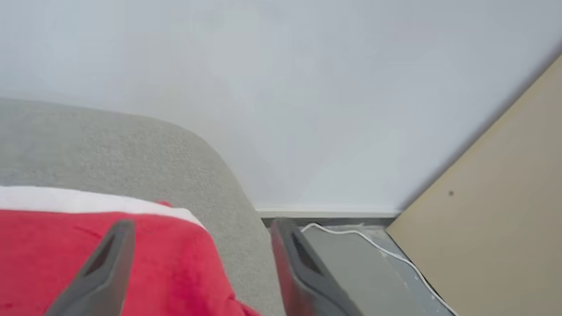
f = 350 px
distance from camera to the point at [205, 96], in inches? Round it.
approx. 21 in
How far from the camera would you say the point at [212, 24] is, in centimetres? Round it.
approx. 48 cm
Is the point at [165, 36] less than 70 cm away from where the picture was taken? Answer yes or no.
yes
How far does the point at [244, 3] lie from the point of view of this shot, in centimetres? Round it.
approx. 48 cm
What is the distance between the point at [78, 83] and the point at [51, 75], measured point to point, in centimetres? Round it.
approx. 3 cm
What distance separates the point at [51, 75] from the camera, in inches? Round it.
approx. 16 in
